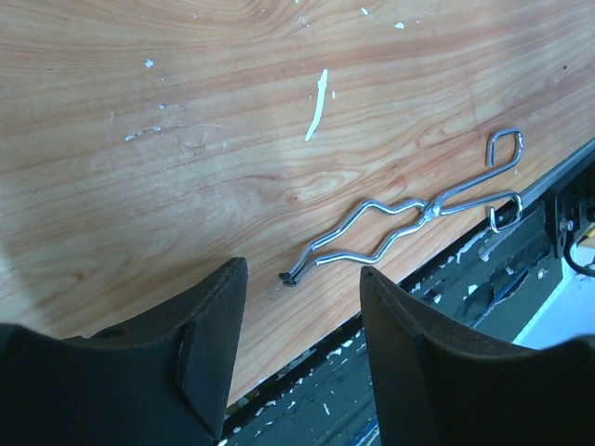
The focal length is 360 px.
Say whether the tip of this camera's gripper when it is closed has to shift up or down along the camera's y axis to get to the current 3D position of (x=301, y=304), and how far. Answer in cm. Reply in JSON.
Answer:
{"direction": "down", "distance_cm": 1.9}

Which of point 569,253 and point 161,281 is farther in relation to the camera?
point 569,253

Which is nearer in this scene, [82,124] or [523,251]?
[82,124]

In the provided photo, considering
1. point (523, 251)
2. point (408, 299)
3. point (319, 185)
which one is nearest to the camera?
point (408, 299)

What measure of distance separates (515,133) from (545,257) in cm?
12.9

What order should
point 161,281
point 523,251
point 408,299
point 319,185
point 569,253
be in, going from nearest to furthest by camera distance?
point 408,299, point 161,281, point 319,185, point 523,251, point 569,253

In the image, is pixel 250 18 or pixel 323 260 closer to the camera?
pixel 250 18

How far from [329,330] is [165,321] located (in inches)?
4.59

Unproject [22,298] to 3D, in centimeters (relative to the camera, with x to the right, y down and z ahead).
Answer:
(-8.6, 2.2, 11.0)

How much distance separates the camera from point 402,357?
82mm

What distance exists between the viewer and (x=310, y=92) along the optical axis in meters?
0.16

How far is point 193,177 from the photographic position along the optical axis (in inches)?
5.37

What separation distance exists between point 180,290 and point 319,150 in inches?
3.40

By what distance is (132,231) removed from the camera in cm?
12.6

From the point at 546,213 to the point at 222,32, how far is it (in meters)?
0.33

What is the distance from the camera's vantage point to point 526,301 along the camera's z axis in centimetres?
32.0

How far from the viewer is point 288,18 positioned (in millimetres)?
151

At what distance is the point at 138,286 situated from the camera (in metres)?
0.13

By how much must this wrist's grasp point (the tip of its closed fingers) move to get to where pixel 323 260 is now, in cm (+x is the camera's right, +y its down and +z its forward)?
(1.1, -0.2, 2.9)

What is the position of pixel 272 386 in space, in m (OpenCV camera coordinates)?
(-0.015, 0.077, 0.174)

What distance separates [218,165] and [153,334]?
80 mm

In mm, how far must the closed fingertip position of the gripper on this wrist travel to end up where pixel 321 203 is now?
39

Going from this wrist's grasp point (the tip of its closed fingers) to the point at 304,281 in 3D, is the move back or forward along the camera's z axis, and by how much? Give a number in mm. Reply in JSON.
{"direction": "forward", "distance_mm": 25}

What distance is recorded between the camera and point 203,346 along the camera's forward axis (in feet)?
0.29

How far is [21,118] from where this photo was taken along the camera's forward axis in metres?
0.10

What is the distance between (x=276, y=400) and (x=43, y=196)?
131mm

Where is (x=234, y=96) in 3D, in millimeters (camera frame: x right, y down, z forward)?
(-27, -51, 142)
